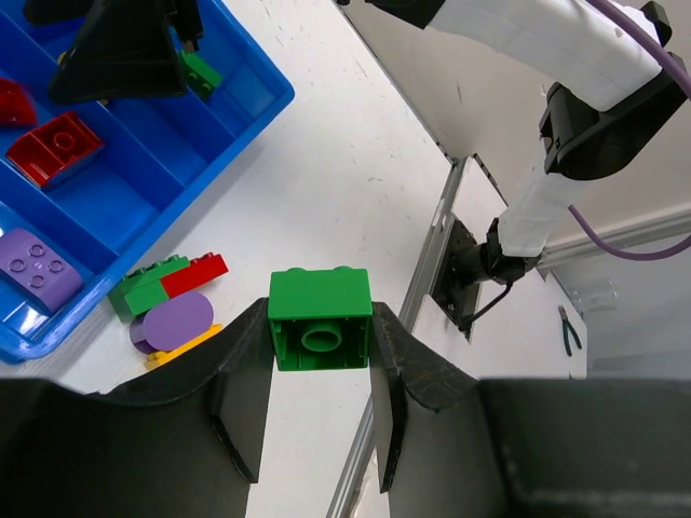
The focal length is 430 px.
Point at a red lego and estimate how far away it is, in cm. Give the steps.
Pixel: (207, 267)
Edges: (164, 289), (223, 259)
Span in the image = √((223 - 164)² + (289 - 259)²) = 66 px
Actual span ≈ 6.1 cm
Depth = focal length × actual span / span in the image = 430 × 6.1 / 66 = 39.7 cm
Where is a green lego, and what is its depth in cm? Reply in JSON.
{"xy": [320, 310], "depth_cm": 12.9}
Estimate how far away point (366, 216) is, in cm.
61.1
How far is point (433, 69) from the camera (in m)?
0.817
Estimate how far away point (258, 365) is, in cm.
11.5
